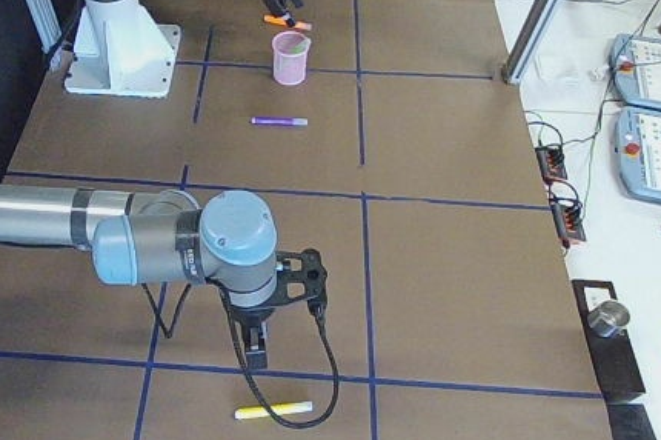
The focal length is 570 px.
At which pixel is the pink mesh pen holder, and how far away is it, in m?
(289, 57), 1.396 m
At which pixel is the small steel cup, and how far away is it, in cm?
(607, 317), 108.4 cm
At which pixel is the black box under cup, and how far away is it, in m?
(614, 359), 1.068 m
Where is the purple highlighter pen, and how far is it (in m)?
(257, 119), 1.360 m
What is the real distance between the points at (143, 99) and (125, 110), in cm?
5.3
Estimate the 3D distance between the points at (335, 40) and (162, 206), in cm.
103.9
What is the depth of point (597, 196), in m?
1.37
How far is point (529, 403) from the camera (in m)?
0.98
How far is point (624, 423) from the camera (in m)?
1.03
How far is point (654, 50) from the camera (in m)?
1.66
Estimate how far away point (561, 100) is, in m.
1.55
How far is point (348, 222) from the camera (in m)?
1.20
